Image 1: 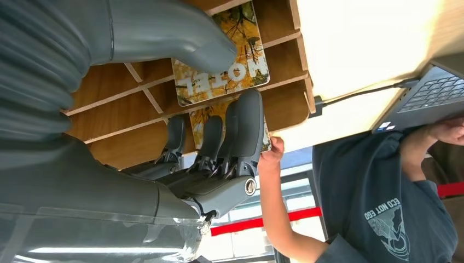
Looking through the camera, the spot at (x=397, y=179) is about 0.630 metres away.
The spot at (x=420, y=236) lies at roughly 0.578 metres from the camera.
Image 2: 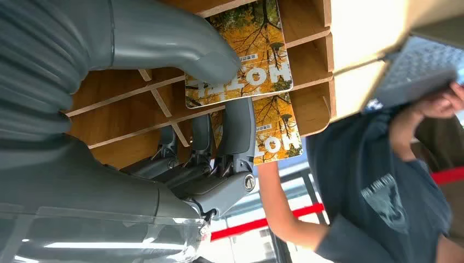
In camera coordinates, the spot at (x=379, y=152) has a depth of 0.664 metres.
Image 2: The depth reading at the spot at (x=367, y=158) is 0.671 metres.
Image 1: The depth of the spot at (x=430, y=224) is 0.588 metres.
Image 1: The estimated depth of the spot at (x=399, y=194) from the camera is 0.618 metres.
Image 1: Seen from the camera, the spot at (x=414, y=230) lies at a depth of 0.583 metres.
